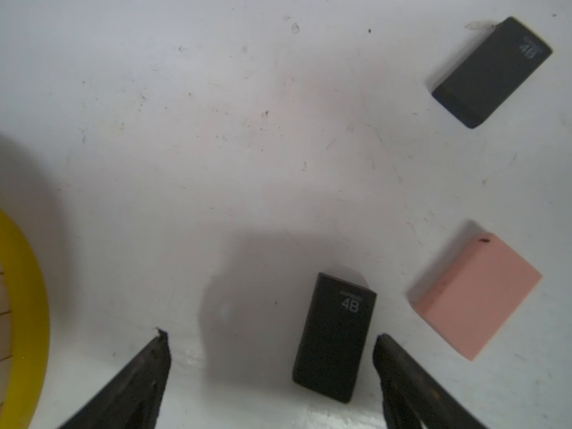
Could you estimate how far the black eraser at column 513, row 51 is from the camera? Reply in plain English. Measured from the camera, the black eraser at column 513, row 51 is 109 mm away.
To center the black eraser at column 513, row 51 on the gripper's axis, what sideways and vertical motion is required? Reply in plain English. Pointing the fingers straight at the black eraser at column 513, row 51 calls for a shift of 111 mm right and 99 mm up.
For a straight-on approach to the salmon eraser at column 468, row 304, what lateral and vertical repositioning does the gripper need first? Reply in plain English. The horizontal and vertical correction to target the salmon eraser at column 468, row 304 is 82 mm right and 11 mm up.
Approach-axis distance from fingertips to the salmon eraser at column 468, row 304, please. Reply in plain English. The gripper's remaining advance to be level with the salmon eraser at column 468, row 304 is 9 mm.
